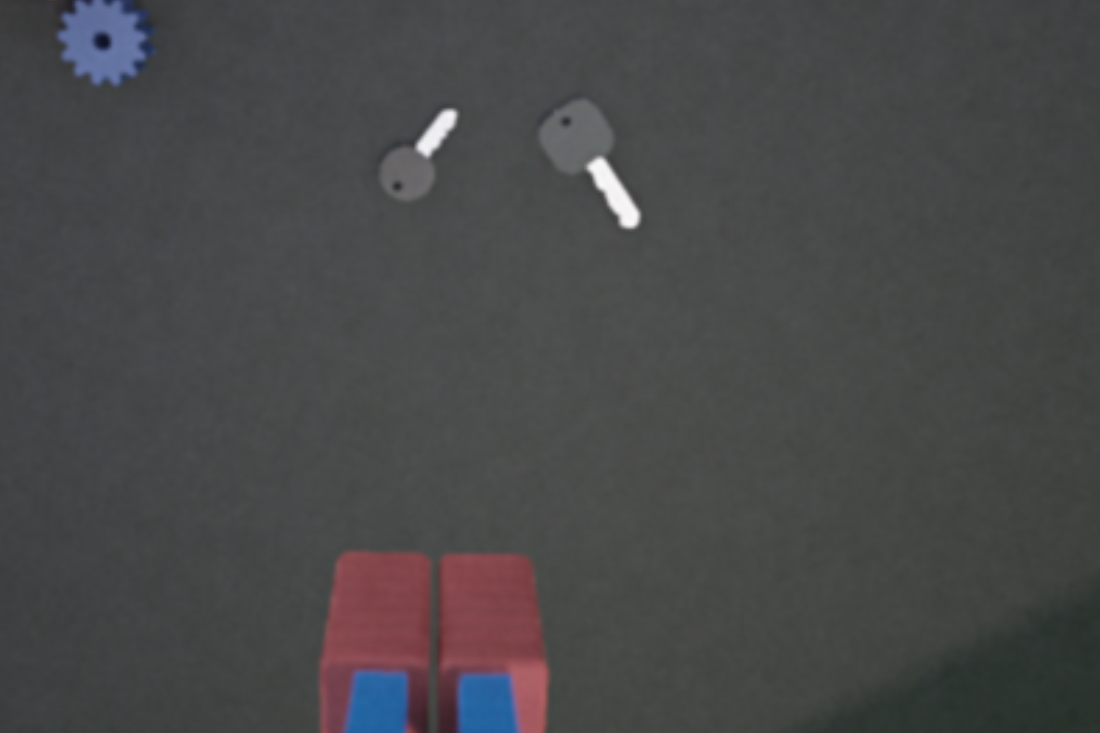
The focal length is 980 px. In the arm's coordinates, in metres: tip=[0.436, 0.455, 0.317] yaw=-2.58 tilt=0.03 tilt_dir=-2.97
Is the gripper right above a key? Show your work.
Key: at (413, 163)
Where the gripper would land: (420, 118)
Offset right in the image ≈ -0.003 m
Offset up in the image ≈ -0.017 m
Image right, in the arm's axes = (cos(yaw), sin(yaw)) = (cos(-2.58), sin(-2.58)) = (-0.846, -0.533)
Image up, in the arm's axes = (-sin(yaw), cos(yaw)) = (0.533, -0.846)
Move = offset right × image right + offset up × image up = -0.003 × (-0.846, -0.533) + (-0.017) × (0.533, -0.846) = (-0.007, 0.016) m
New position = tip + move = (0.436, 0.455) + (-0.007, 0.016) = (0.429, 0.471) m
Distance to move = √((-0.007)² + 0.016²) = 0.017 m
Lined up (within 0.02 m)? 0.017 < 0.02, so yes
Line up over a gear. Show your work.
Gear: at (96, 45)
Where the gripper would land: (420, 118)
Offset right in the image ≈ -0.121 m
Offset up in the image ≈ 0.029 m
Image right, in the arm's axes = (cos(yaw), sin(yaw)) = (cos(-2.58), sin(-2.58)) = (-0.846, -0.533)
Image up, in the arm's axes = (-sin(yaw), cos(yaw)) = (0.533, -0.846)
Move = offset right × image right + offset up × image up = -0.121 × (-0.846, -0.533) + 0.029 × (0.533, -0.846) = (0.118, 0.040) m
New position = tip + move = (0.436, 0.455) + (0.118, 0.040) = (0.554, 0.495) m
Distance to move = √(0.118² + 0.040²) = 0.125 m
Already lined up (within 0.02 m)? 0.125 ≥ 0.02, so no
